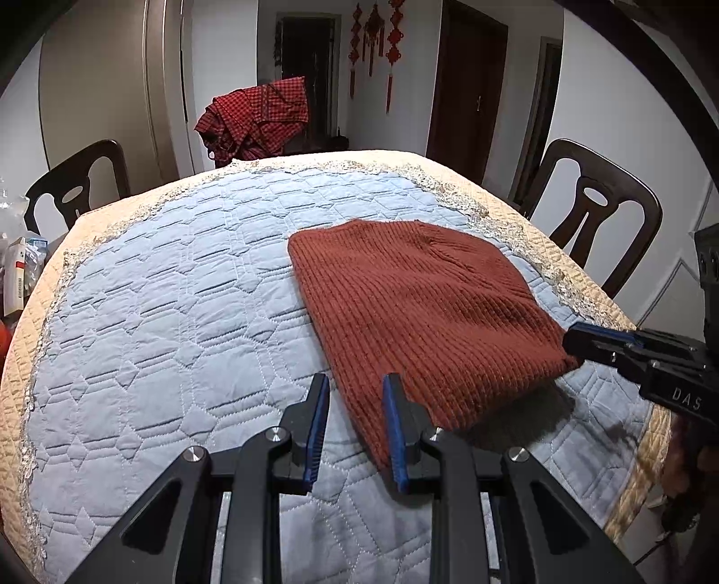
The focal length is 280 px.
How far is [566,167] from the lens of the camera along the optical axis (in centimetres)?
51.7

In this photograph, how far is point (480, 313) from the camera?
0.17m

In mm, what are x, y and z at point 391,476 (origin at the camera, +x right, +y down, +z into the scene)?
(20, 93, 132)

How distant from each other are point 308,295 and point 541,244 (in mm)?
352

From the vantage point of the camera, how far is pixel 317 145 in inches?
124.22

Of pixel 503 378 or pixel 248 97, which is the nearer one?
pixel 503 378

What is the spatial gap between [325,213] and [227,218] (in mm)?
133

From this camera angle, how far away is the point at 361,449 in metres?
0.14

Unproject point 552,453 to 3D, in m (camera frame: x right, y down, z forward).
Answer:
(0.136, 0.100, 0.135)

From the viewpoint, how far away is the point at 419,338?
0.15 m

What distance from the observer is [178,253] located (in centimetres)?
27.4

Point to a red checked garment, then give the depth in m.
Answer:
(256,117), 0.847 m

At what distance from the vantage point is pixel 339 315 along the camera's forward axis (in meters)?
0.17

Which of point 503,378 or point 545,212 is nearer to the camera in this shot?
point 503,378

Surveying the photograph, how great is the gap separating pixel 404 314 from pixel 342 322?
3.8 centimetres

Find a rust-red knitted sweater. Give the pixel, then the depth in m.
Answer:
(418,310), 0.169 m

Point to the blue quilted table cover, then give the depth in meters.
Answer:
[171, 324], 0.201 meters

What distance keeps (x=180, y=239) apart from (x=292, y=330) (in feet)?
0.72

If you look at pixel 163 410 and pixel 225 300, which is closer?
pixel 163 410

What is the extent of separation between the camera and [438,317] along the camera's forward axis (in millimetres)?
167
